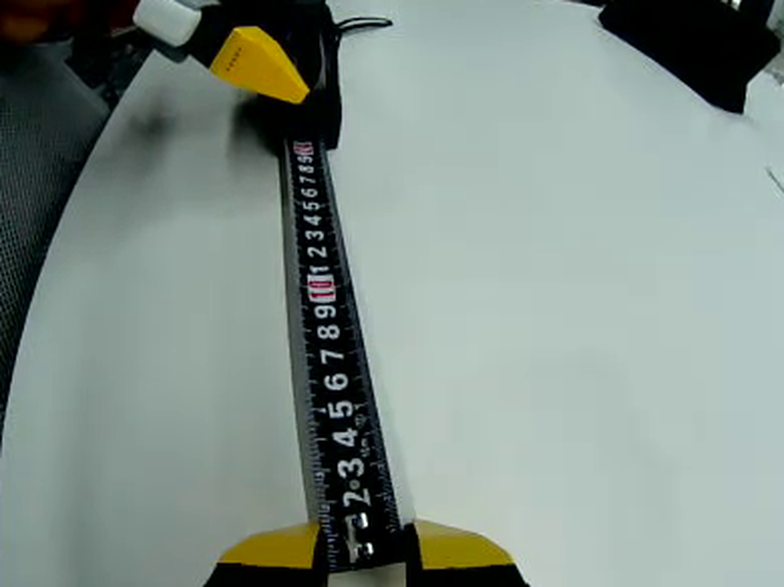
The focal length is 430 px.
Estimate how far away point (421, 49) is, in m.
0.313
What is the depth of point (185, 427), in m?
0.146
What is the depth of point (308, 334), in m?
0.150
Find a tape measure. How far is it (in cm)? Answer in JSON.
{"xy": [344, 453], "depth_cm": 12.6}
